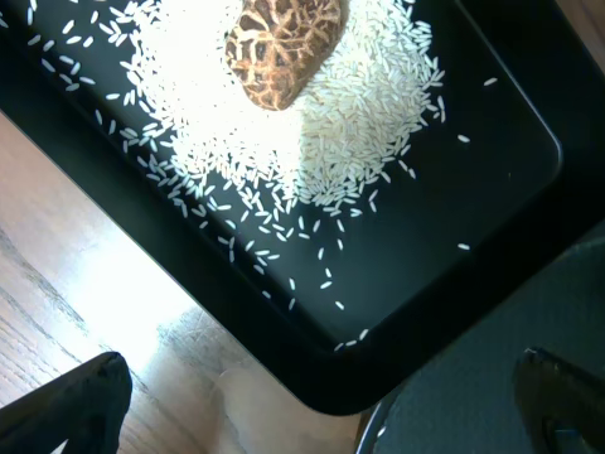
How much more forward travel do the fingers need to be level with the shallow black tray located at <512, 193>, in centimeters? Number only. 12.8
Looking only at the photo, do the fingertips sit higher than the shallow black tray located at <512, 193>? no
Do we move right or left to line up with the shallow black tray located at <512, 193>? right
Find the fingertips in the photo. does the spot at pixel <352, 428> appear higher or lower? lower
